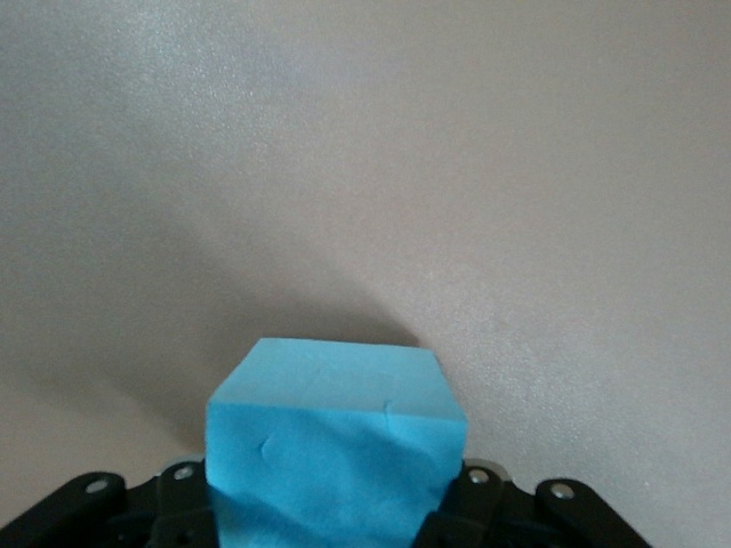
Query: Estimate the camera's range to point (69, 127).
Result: Around 5.9 in.
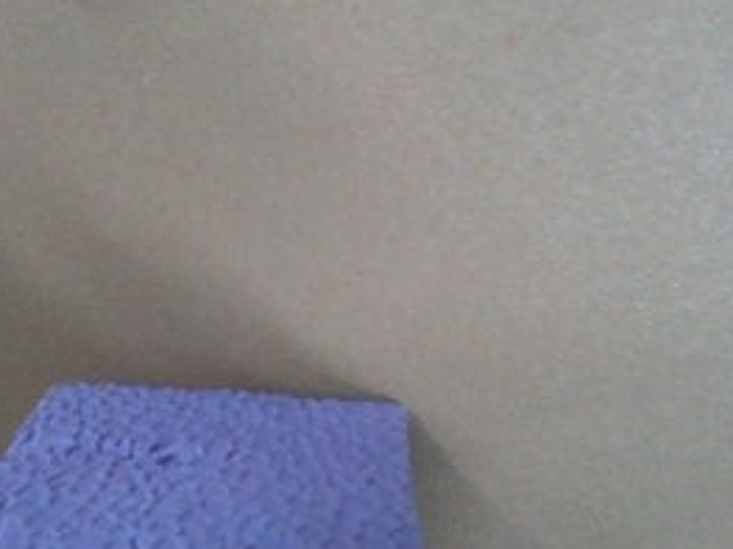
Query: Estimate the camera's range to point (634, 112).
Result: Around 6.4 in.
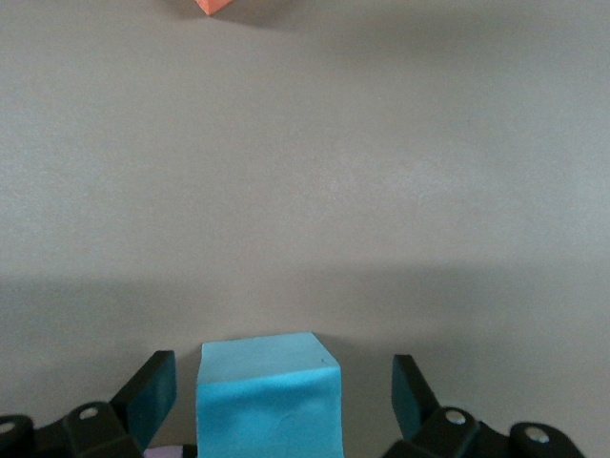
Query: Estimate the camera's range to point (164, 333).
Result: Around 7.7 in.
